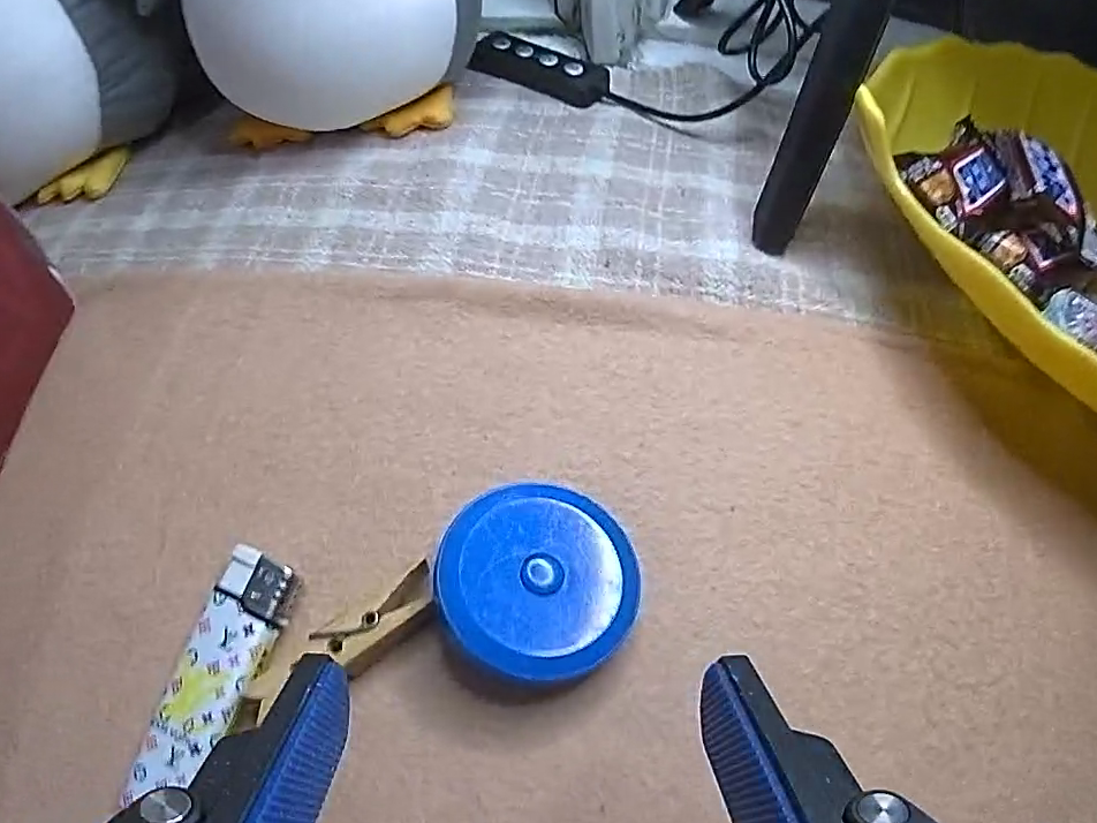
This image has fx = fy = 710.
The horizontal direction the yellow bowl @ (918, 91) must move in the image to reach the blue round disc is left.
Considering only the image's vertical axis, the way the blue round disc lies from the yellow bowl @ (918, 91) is down.
